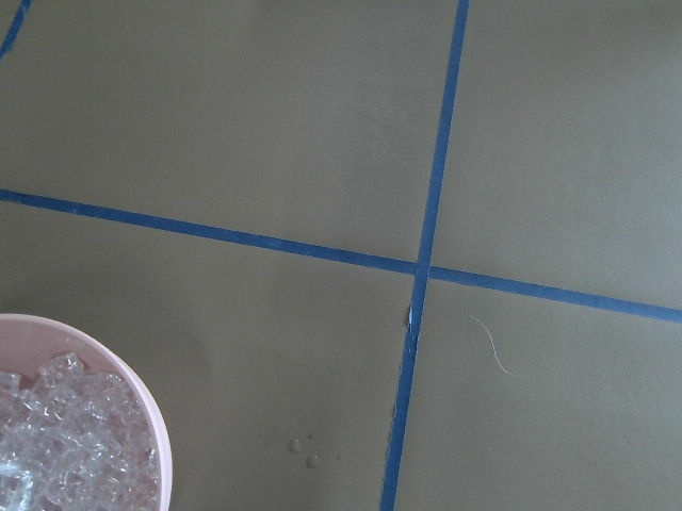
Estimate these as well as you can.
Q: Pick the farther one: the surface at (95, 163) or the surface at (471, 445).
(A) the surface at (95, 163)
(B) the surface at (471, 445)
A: (A) the surface at (95, 163)
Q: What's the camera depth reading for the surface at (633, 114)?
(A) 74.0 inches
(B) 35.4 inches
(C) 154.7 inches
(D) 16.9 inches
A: (D) 16.9 inches
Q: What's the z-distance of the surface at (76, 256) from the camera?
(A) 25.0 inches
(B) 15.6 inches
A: (B) 15.6 inches
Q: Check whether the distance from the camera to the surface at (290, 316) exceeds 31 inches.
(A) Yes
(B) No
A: (B) No
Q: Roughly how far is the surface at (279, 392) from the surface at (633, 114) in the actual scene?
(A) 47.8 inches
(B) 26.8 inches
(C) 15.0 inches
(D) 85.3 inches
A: (C) 15.0 inches
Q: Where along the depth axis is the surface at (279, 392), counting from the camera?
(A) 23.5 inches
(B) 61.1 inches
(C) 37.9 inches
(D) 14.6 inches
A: (D) 14.6 inches
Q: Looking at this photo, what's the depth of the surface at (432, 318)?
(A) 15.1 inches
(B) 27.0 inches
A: (A) 15.1 inches
